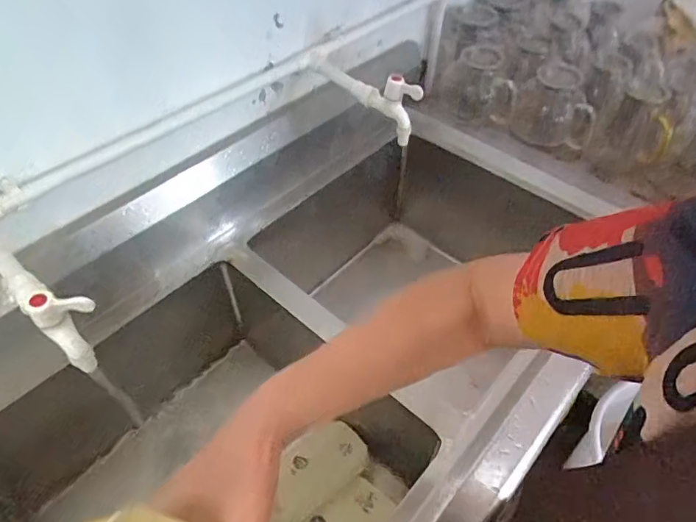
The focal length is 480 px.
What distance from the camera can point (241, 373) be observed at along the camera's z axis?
0.84 meters

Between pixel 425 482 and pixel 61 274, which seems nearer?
pixel 425 482

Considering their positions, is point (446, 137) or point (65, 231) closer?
point (65, 231)

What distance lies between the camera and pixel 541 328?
0.30 m

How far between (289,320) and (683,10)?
1286 millimetres

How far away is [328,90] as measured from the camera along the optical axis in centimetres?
86.2

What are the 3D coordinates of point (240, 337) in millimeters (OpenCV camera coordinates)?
(-188, 134, 838)

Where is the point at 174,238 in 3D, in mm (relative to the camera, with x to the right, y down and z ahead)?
(-281, -36, 779)

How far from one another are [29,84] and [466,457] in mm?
1301

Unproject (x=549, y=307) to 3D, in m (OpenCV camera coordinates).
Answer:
(0.123, 0.029, 0.295)

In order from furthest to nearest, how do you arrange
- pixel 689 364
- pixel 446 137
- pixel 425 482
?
1. pixel 446 137
2. pixel 425 482
3. pixel 689 364

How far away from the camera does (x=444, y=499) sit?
1.794ft

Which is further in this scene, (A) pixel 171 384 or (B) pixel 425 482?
(A) pixel 171 384

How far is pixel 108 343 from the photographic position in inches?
29.52

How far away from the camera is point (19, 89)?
1200mm

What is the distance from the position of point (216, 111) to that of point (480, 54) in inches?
21.77

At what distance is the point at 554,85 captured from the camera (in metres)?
0.91

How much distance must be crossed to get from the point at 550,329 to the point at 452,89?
88.1cm

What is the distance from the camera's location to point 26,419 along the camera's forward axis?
69.4cm

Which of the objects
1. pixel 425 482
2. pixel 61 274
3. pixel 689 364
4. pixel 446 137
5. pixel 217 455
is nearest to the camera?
pixel 689 364

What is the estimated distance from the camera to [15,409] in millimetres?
687

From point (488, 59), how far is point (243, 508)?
946 millimetres

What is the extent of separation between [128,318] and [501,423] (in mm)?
570
